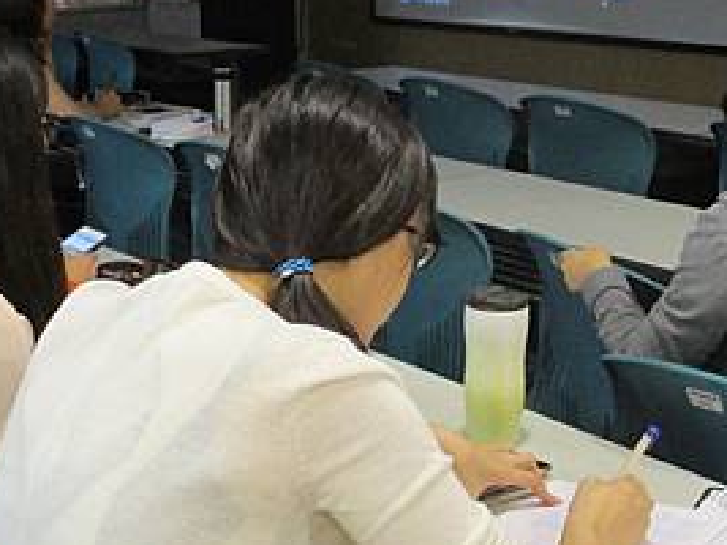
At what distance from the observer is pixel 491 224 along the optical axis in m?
3.66

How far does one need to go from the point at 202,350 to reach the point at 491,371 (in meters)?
0.86

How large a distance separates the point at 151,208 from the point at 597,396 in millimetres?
1756

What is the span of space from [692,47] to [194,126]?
2848mm

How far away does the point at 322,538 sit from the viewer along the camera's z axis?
124cm

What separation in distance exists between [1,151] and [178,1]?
6.43 m

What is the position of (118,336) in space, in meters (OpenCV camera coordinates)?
(-0.21, 0.05, 1.28)

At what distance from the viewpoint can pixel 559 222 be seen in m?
3.67

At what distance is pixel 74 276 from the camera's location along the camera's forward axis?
2.57 m

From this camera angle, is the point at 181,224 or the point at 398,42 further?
the point at 398,42

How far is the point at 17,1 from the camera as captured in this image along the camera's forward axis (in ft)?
16.1

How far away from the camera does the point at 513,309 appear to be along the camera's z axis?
6.53 ft

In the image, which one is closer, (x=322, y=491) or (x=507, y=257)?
(x=322, y=491)

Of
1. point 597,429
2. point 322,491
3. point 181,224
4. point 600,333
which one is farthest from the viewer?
point 181,224

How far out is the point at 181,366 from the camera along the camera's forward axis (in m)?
1.21

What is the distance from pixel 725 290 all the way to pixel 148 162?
2257 mm

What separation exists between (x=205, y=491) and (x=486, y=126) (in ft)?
13.9

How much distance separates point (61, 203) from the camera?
4.33 metres

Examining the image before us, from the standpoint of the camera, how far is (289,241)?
4.46 feet

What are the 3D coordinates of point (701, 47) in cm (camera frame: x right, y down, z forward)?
(148, -99, 686)

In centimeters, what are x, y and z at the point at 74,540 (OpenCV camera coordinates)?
(-24, 22, 122)

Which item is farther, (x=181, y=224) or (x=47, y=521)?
(x=181, y=224)

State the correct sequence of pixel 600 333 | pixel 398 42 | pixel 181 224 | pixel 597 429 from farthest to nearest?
pixel 398 42 > pixel 181 224 > pixel 597 429 > pixel 600 333
